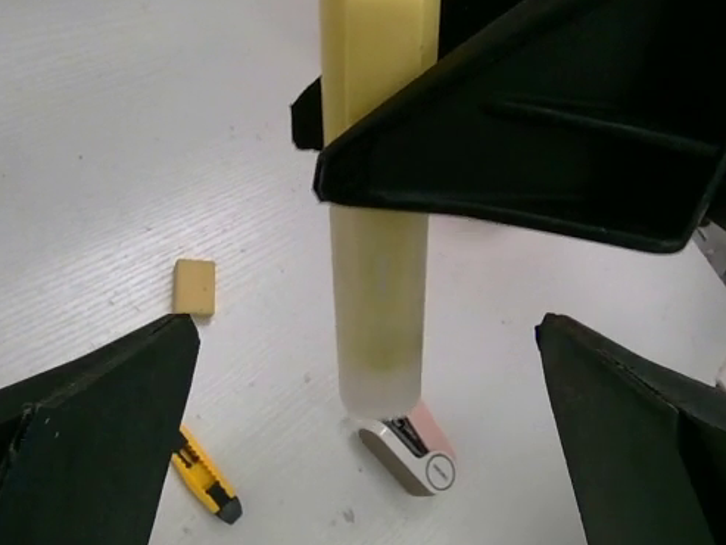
1. Is the tan eraser cube further left than the gripper is? Yes or no?
Yes.
2. would 300 mm of forward travel leave the gripper short of the tan eraser cube
Yes or no?
No.
